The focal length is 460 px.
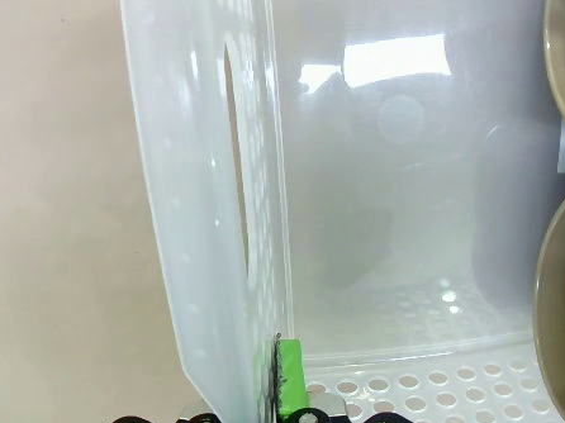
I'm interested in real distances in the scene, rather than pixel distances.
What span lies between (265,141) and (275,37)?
37 mm

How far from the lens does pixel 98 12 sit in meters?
0.146

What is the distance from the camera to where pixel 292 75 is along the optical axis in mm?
158

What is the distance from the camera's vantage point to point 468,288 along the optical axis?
187 mm

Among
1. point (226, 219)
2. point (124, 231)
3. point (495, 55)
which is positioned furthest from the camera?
point (124, 231)

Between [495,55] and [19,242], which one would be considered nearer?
[495,55]

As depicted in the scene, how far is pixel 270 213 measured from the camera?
0.168 metres

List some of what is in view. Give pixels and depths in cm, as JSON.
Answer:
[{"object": "basket", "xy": [209, 172], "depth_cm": 7.9}]

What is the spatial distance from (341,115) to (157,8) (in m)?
0.104

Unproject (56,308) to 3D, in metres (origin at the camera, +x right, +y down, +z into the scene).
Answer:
(-0.104, 0.044, 0.191)

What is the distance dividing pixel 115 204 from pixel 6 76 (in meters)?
0.070

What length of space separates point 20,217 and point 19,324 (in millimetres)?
60

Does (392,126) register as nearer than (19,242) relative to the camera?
Yes

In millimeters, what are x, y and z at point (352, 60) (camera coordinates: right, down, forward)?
(25, -53, 154)

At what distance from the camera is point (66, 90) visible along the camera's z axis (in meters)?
0.156

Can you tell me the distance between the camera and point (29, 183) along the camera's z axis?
0.170 metres

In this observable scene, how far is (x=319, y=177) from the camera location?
0.559 feet

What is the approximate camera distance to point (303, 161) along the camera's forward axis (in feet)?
0.553
